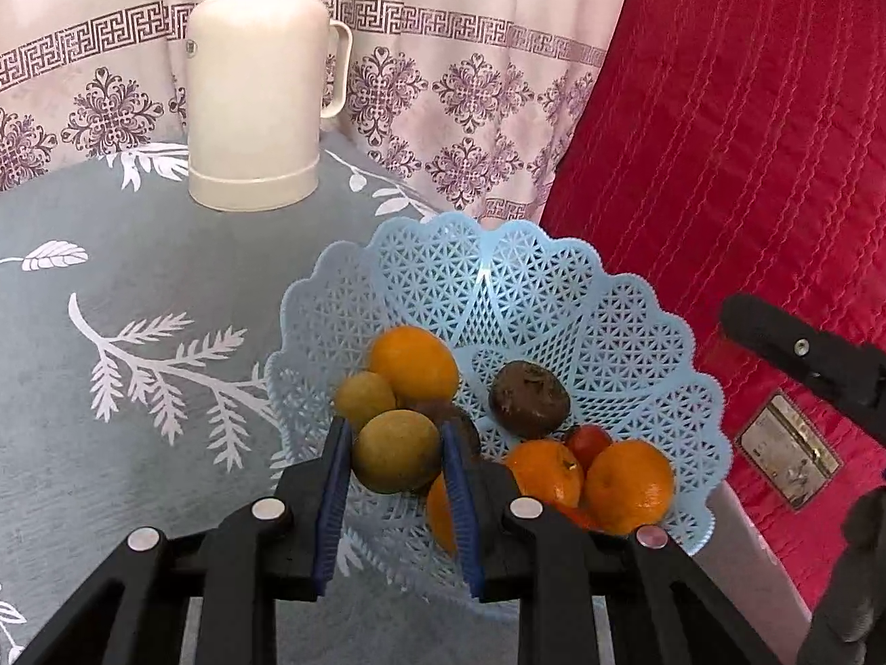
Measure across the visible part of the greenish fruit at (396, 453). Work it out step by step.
Real size ~ 2.4 cm
Opposite edges: (394, 410), (398, 492)
Size in the image = sqrt((398 - 394)**2 + (492 - 410)**2) = 82 px
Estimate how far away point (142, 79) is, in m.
0.38
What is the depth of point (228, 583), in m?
0.06
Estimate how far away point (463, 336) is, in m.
0.24
